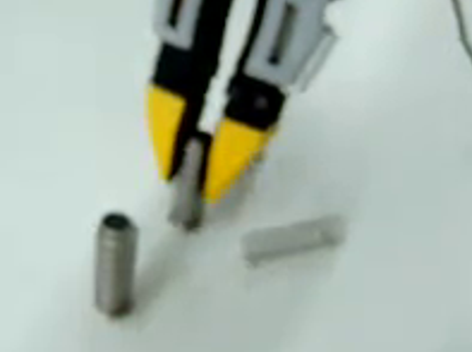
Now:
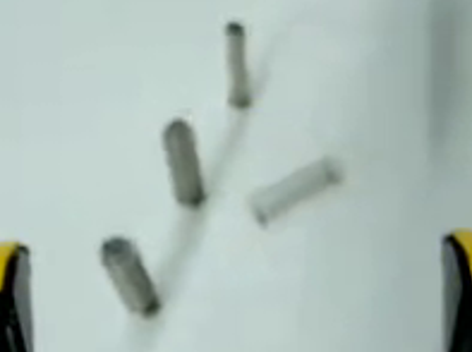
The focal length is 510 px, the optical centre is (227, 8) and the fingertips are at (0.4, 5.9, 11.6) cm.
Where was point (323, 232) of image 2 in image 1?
[313, 287]
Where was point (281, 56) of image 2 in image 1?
[296, 124]
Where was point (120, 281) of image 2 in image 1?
[105, 265]
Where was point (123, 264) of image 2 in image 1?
[117, 244]
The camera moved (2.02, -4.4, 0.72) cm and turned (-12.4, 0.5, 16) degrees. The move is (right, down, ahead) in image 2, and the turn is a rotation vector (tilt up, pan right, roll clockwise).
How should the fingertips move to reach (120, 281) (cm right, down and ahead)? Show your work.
Same point in image 1: (105, 265)
Lens distortion: large, but it has little effect on this depth
Without the rotation = (105, 265) rotated by (12.4, -0.5, -16) degrees = (166, 161)
Parallax in y = 161 - 281 = -120 px
Pixels from centre = 161 - 8 = 153 px
Depth = (focal length × move down - pixels from centre × move ahead) / parallax = (510 × (-4.4) - 153 × 0.72) / (-120) = (-2244 - 110.16) / (-120) = -2354.16 / (-120) = 19.6 cm
Right of the camera ≈ -4.7 cm
Down from the camera ≈ 11.9 cm
From the fingertips = (right, down, depth) - fingertips = (-4.7, 11.9, 19.6) - (0.4, 5.9, 11.6) = (-5.1, 6.0, 8.0) cm
Would the fingertips close on that exact spot? no
